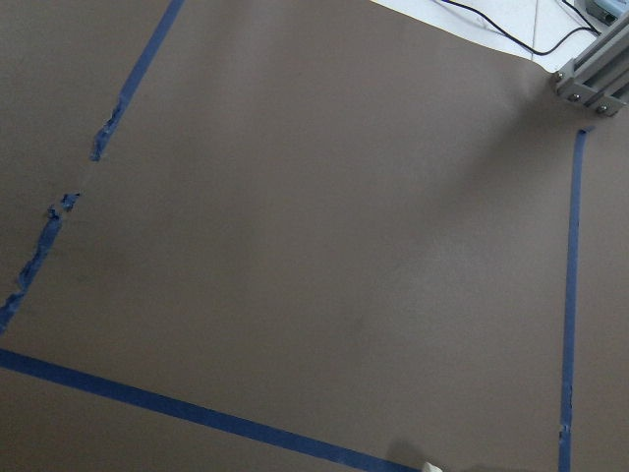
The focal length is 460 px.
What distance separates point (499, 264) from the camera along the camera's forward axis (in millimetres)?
377

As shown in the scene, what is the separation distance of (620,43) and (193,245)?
0.40 metres

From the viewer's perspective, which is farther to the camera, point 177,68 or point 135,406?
point 177,68

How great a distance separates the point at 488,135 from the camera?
0.42m

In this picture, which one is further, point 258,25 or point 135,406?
point 258,25

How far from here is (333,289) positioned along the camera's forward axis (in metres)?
0.34

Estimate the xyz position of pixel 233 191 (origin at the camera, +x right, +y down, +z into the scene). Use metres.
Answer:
(-0.062, -0.036, 0.346)

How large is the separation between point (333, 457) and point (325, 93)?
286 millimetres

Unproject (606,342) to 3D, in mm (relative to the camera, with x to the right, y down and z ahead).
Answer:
(241, 86, 376)

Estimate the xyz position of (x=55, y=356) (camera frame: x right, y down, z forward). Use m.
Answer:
(-0.160, 0.073, 0.282)

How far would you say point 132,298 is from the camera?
30.3 cm

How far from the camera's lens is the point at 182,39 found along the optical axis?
0.38m

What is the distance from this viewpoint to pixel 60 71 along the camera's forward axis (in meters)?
0.35

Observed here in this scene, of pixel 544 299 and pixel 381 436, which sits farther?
pixel 544 299

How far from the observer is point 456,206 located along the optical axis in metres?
0.39

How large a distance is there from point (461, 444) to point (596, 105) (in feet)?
1.17

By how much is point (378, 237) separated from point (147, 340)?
0.603ft

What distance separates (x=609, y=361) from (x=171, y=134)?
1.291ft

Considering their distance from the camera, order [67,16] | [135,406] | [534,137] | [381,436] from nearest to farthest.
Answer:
[135,406] → [381,436] → [67,16] → [534,137]

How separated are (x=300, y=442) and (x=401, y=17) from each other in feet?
1.29

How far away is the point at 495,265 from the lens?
37.6 centimetres

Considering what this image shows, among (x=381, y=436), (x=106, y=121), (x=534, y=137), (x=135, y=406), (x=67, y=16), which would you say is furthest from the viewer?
(x=534, y=137)

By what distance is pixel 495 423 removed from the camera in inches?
12.96
